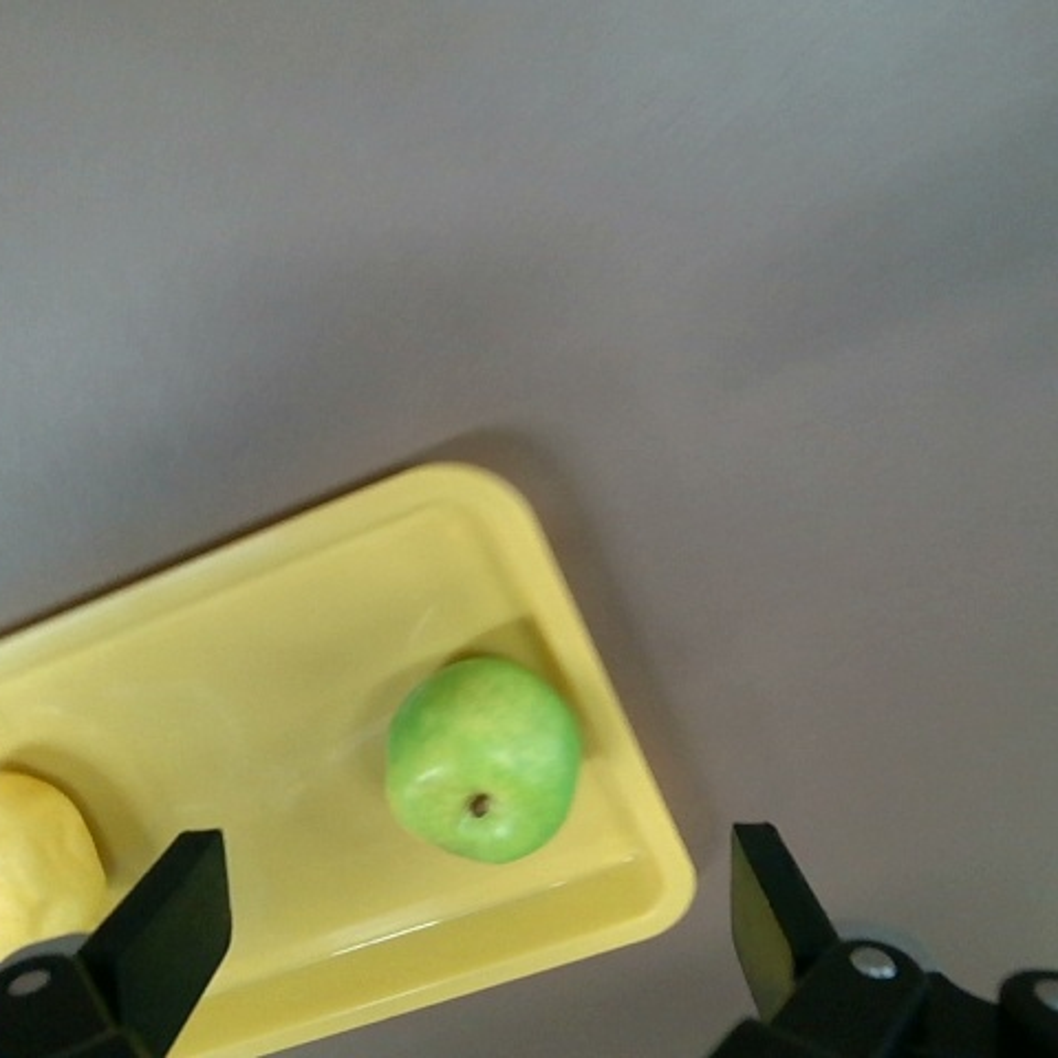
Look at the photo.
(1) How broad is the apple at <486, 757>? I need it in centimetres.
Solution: I'd put it at 8.0 cm.
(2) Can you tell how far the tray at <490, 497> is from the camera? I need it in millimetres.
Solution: I'd estimate 322 mm.
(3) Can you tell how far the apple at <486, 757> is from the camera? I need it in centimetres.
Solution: About 32.3 cm from the camera.
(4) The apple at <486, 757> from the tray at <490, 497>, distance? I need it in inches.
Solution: They're about 3.9 in apart.
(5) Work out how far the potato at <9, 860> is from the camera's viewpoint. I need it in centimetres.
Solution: Roughly 36.5 cm from the viewpoint.
